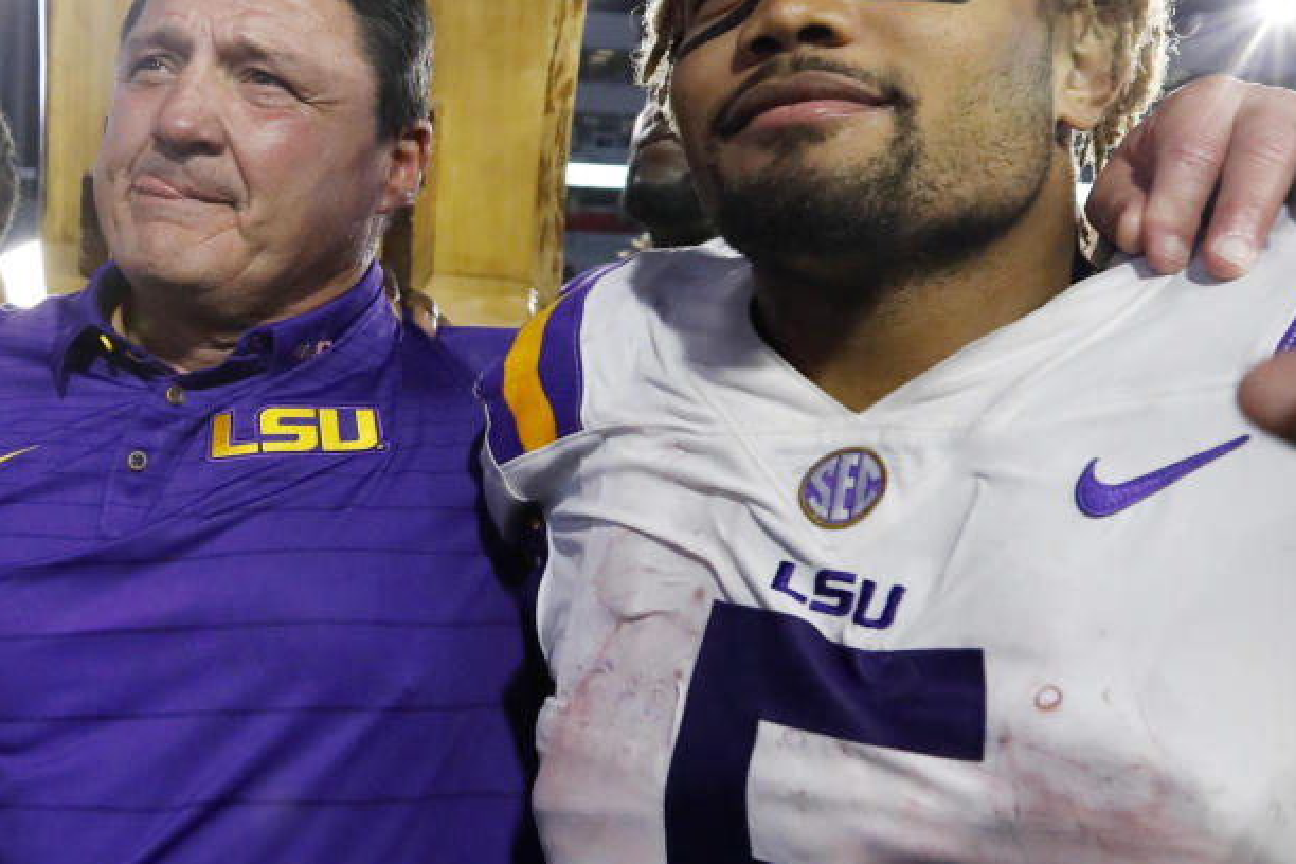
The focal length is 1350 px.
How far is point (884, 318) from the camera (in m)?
0.659
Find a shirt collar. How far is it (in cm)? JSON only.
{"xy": [248, 352], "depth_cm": 82.1}
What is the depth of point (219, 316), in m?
0.845
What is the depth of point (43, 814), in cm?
71.2
